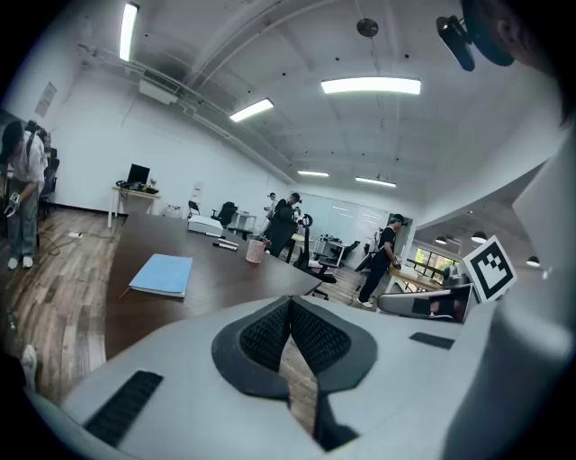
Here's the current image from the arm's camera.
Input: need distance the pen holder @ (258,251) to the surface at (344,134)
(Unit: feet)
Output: Close to 14.2 ft.
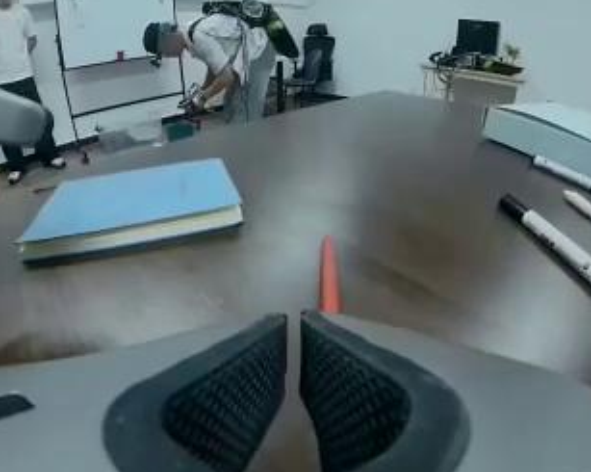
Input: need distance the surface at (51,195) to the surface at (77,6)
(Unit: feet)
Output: Close to 9.9 ft.
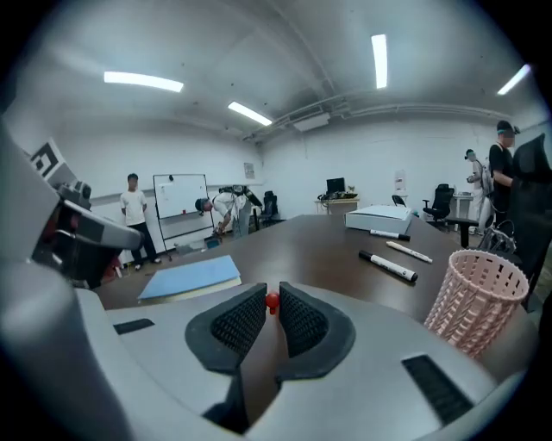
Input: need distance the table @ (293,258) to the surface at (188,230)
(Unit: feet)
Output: Close to 10.8 ft.
